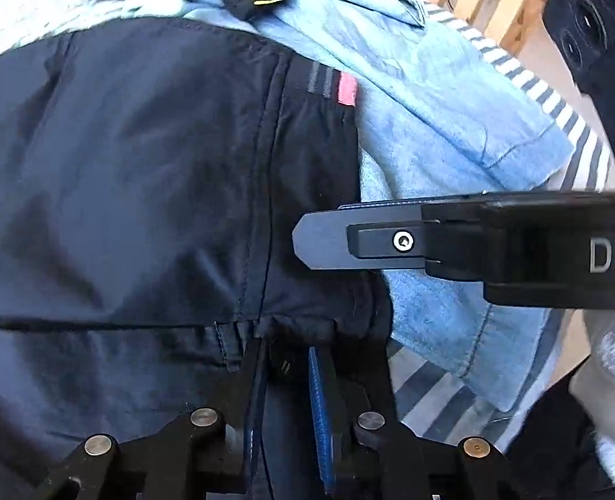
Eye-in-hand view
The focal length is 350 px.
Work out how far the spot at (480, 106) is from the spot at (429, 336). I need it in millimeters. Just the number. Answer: 194
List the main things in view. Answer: A black garment, light blue denim clothing, a striped cloth, and black gripper parts at the bottom and right.
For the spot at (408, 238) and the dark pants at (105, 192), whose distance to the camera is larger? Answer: dark pants at (105, 192)
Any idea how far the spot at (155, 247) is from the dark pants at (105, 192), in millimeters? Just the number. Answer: 39
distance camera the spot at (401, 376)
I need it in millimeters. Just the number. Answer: 143
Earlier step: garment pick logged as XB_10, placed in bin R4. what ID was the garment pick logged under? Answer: XB_10
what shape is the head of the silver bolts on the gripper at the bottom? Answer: Round
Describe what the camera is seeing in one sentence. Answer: A black garment lies over light blue denim and a striped cloth, with gripper jaws at its lower edge and another black robotic gripper reaching in from the right.
